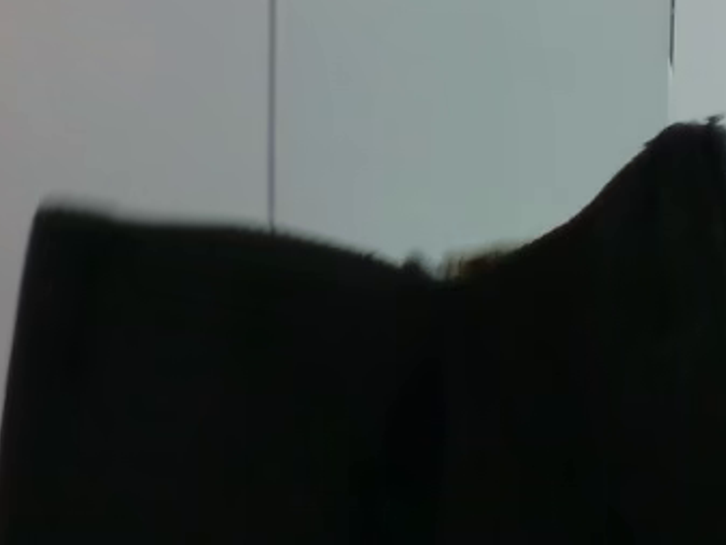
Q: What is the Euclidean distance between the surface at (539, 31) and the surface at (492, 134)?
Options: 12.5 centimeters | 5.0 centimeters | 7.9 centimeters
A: 7.9 centimeters
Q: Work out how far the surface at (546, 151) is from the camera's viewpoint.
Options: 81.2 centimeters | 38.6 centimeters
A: 81.2 centimeters
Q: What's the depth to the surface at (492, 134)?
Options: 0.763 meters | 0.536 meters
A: 0.763 meters
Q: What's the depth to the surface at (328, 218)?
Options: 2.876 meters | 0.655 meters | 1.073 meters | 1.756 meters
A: 0.655 meters
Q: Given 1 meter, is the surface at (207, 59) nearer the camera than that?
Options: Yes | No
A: Yes
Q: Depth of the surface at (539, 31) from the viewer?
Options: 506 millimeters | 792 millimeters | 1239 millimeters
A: 792 millimeters
